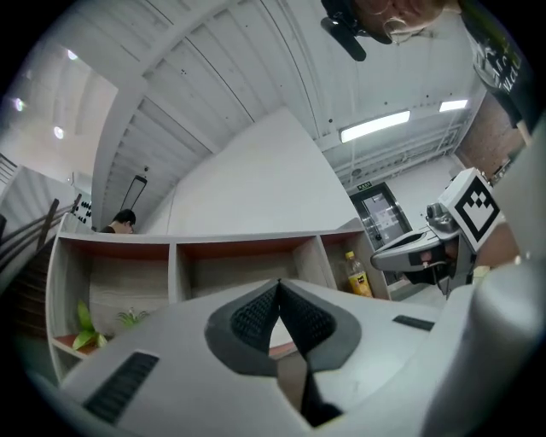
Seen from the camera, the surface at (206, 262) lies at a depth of 29.8 centimeters.
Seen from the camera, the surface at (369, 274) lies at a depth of 37.8 centimeters.
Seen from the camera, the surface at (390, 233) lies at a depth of 244.9 centimeters.
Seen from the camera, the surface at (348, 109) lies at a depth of 133.9 centimeters.
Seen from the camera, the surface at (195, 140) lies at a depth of 138.4 centimeters.
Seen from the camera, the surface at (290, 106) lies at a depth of 126.8 centimeters.
